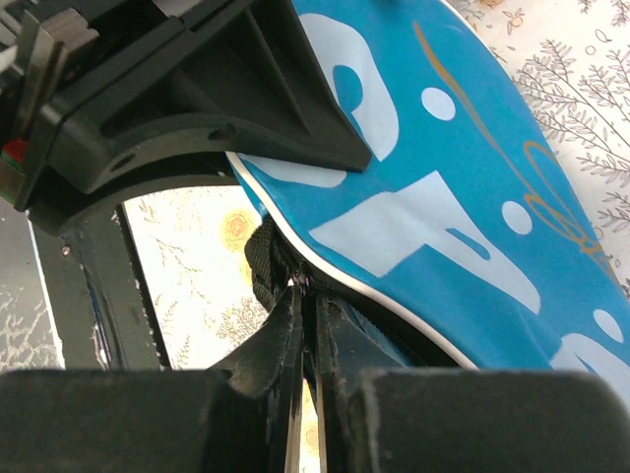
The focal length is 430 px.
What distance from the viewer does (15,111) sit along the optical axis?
0.101 metres

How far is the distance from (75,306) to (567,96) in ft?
1.598

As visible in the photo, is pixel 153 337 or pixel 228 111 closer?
pixel 228 111

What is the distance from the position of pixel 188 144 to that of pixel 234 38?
0.047 meters

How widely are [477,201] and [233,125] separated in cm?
12.3

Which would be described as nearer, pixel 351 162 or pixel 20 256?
pixel 351 162

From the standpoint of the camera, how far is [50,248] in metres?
0.473

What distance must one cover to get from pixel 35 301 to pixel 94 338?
0.105 metres

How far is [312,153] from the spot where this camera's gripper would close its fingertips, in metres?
0.052

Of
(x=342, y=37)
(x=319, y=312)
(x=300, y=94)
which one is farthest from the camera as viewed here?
(x=342, y=37)

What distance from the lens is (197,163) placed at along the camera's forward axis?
0.509 feet

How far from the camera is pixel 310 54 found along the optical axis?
166 millimetres

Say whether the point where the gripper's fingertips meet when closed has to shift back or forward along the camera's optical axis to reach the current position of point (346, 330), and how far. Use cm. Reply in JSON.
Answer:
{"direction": "back", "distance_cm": 4.9}

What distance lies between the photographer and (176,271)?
406mm

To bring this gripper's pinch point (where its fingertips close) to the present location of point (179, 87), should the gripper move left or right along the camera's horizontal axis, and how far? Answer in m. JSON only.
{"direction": "left", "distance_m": 0.036}

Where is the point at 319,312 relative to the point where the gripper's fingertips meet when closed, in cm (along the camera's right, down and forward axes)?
(0.3, 0.0, -3.5)

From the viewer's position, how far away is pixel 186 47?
0.117 meters

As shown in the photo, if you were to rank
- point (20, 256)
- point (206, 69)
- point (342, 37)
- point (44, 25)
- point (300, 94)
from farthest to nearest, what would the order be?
point (20, 256) → point (342, 37) → point (300, 94) → point (206, 69) → point (44, 25)

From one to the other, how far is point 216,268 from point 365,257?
0.269 metres

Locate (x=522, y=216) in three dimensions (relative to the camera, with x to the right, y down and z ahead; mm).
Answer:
(102, -10, 209)

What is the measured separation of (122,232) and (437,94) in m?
0.349

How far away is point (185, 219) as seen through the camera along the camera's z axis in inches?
16.13

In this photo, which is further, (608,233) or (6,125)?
(608,233)

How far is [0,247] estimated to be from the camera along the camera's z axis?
1.671 ft

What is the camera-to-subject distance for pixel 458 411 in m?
0.032

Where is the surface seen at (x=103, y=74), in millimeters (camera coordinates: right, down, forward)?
(-49, -38, 98)

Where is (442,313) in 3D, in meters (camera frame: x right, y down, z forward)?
(0.042, 0.026, 0.142)
